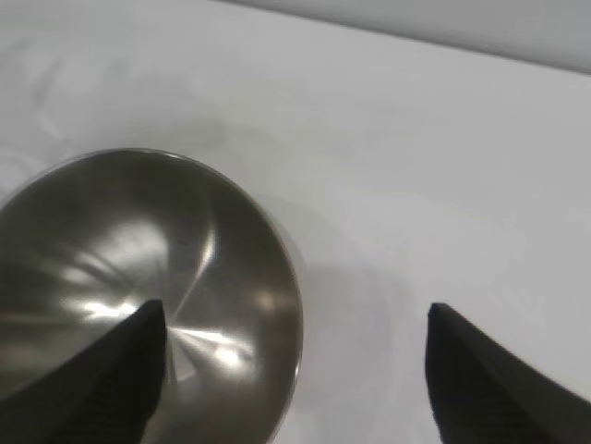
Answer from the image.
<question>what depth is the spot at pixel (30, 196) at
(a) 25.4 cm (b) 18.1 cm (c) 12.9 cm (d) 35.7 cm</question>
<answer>d</answer>
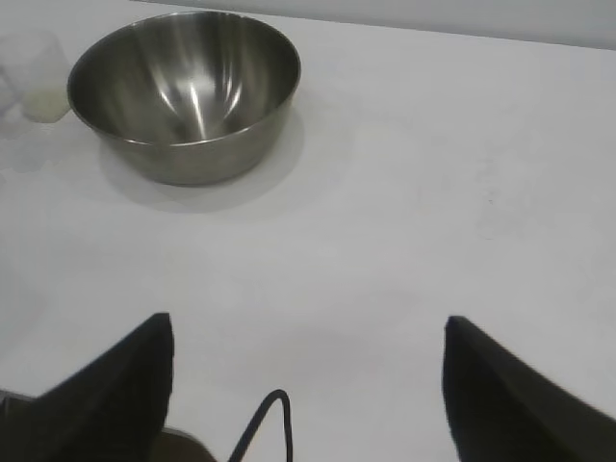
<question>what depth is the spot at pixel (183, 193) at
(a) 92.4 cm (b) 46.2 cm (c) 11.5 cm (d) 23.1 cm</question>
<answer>b</answer>
